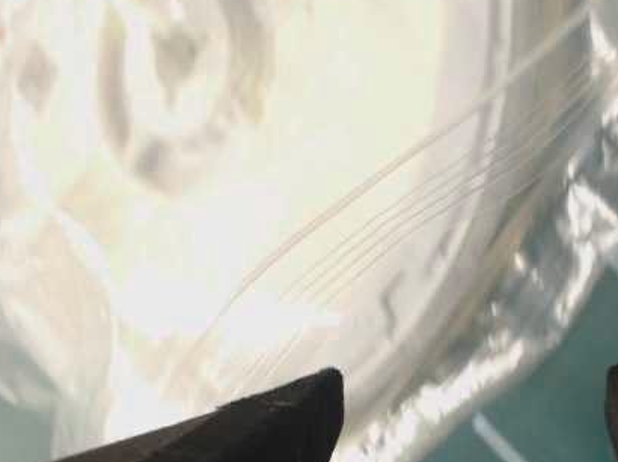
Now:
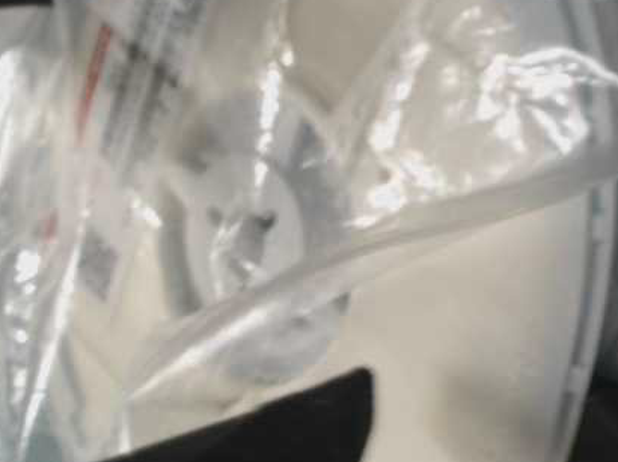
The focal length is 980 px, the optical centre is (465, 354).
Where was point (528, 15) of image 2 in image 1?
out of view
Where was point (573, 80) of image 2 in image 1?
out of view
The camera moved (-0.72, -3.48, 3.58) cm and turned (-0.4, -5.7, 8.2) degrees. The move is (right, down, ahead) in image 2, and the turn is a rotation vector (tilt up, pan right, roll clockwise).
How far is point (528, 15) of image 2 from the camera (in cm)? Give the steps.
Match in image 1: out of view, so can't triangulate
Depth: about 13.4 cm
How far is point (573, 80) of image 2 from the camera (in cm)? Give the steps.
Match in image 1: out of view, so can't triangulate
Depth: about 13.1 cm
